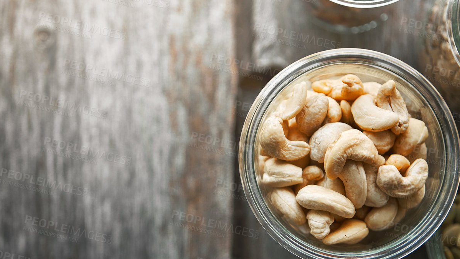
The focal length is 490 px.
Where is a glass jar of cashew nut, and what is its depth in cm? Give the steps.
Pixel: (348, 158)
Edges: (259, 95), (440, 222)
Span in pixels = sqrt((440 - 259)^2 + (222 - 95)^2) = 221 px
Real span: about 10.0 cm
Depth = focal length * real span / span in pixels = 490 * 10.0 / 221 = 22.2 cm
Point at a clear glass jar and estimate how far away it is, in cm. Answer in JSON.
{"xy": [434, 144], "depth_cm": 23.2}
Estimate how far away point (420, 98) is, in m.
0.23
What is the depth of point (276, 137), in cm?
20.8
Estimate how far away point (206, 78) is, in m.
0.29
